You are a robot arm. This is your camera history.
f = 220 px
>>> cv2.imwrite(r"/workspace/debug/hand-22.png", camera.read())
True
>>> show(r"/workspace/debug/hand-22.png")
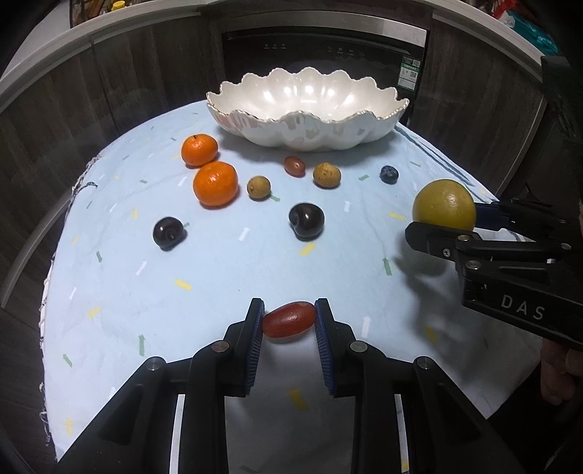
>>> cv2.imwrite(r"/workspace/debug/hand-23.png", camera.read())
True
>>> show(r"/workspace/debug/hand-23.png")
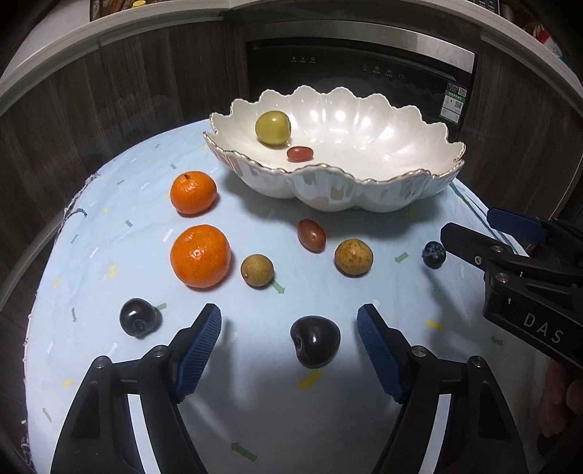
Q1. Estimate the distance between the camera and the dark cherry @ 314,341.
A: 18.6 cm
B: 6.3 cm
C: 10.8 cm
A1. C

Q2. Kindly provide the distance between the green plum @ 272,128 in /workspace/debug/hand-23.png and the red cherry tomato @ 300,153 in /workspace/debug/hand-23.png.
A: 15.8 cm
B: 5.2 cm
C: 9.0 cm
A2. B

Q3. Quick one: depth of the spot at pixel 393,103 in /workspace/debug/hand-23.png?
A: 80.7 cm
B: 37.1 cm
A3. B

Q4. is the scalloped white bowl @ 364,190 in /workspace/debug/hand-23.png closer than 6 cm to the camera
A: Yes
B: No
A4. B

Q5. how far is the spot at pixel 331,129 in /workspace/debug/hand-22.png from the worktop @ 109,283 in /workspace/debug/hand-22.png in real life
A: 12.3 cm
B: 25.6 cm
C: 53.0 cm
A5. B

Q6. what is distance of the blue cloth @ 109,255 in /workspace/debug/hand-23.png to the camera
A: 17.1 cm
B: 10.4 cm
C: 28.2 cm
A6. A

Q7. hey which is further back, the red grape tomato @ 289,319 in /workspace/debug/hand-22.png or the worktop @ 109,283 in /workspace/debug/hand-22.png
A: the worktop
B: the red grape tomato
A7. A

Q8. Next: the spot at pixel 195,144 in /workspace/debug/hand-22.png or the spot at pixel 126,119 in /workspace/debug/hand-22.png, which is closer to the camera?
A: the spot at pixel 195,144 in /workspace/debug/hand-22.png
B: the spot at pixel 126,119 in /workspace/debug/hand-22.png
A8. A

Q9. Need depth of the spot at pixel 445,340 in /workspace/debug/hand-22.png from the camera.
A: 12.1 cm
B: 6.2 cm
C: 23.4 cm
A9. A

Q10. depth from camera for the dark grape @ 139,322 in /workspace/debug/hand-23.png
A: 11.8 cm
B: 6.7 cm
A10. A

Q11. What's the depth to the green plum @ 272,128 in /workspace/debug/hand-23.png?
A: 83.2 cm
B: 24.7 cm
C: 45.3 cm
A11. B

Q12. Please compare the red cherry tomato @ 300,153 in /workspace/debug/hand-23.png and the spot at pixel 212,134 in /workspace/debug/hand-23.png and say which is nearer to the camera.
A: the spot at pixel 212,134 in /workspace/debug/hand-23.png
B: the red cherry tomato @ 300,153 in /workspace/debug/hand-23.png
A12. A

